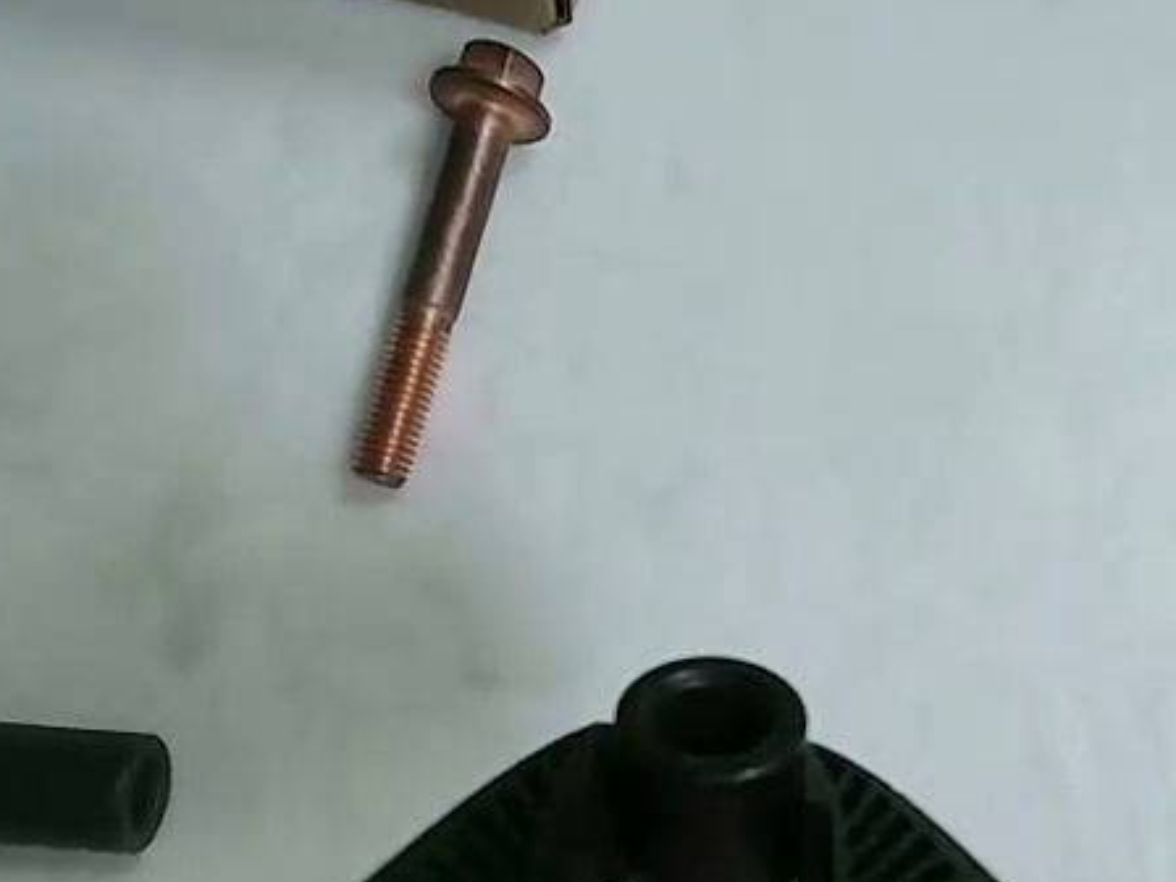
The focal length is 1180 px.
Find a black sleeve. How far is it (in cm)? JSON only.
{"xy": [24, 786], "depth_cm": 17.3}
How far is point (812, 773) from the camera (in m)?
0.13
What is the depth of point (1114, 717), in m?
0.20
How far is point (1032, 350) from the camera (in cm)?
21.7
